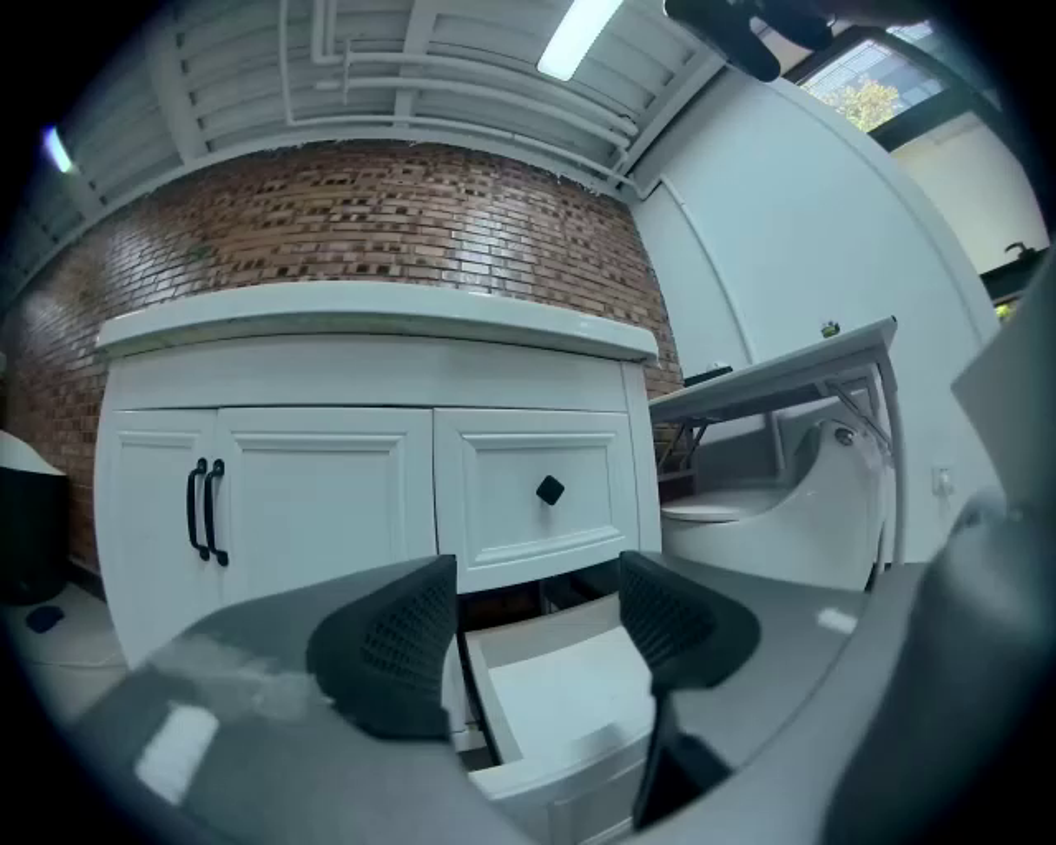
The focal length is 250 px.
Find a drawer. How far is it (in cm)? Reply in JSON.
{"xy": [492, 459], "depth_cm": 29.9}
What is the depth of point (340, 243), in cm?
60.4
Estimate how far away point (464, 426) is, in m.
0.290
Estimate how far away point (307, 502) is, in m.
0.213
